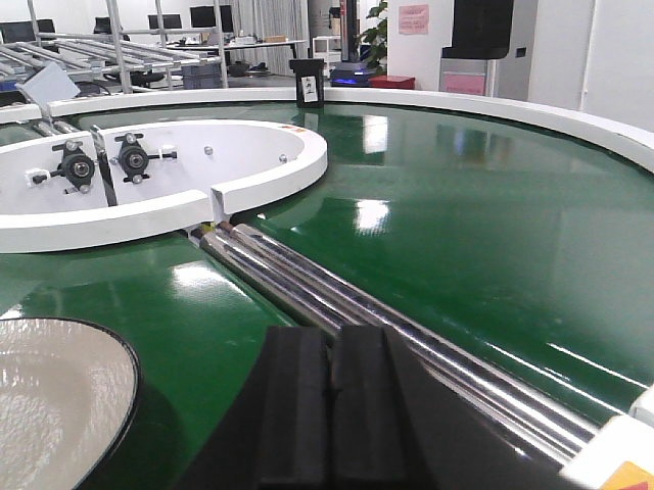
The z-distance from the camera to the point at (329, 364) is 101 mm.
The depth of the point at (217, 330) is 421 mm.
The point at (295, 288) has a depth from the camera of 480 mm.
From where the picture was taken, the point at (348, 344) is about 108 mm away.
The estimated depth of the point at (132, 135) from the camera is 1073 mm.
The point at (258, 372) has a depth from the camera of 98 mm.
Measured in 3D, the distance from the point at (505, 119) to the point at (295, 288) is 885 mm.
